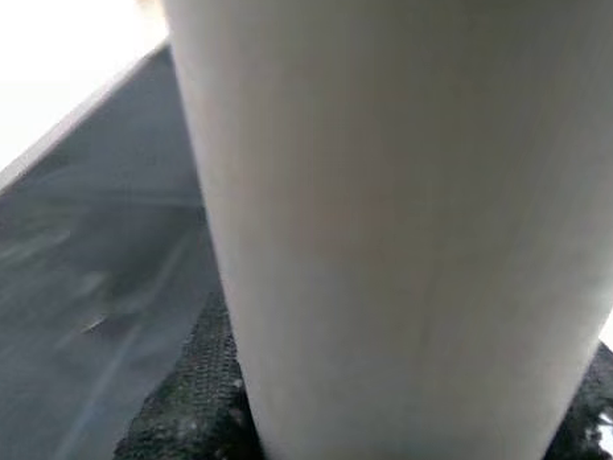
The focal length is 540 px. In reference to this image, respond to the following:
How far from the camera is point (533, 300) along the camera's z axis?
0.050 metres

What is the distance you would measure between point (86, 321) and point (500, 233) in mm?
262

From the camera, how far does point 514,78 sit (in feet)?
0.132

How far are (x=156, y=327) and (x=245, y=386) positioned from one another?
0.215 m

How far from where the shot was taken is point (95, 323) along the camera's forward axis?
268 mm

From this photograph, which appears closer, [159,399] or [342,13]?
[342,13]

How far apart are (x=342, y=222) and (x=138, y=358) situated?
22.7cm

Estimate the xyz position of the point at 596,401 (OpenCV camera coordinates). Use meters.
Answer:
(0.032, 0.019, 0.058)

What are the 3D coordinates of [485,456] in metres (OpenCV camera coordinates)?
(0.018, 0.023, 0.054)

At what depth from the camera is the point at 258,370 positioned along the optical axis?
0.054m

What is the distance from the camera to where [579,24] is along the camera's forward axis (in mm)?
38

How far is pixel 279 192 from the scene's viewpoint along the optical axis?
4.8 cm

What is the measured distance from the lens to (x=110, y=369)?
246mm

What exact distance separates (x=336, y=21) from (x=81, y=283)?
0.929 feet

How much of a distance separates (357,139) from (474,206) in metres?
0.011

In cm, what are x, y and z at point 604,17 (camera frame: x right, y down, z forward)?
(2.1, -1.5, 3.7)

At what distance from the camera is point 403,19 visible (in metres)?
0.039

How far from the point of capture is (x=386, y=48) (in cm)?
4.1
